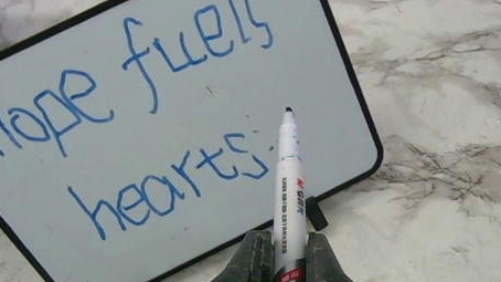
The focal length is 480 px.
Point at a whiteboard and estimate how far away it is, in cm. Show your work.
Pixel: (103, 131)
Edges: (97, 7), (212, 251)
Size in pixels = √((212 - 97)² + (251 - 7)²) = 270 px
Physical size ≈ 20.5 cm
Distance = focal length × physical size / size in pixels = 480 × 20.5 / 270 = 36.4 cm
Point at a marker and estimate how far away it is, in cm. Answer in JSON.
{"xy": [288, 261], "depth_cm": 11.3}
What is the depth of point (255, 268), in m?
0.106
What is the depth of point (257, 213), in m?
0.406
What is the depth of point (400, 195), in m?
0.437
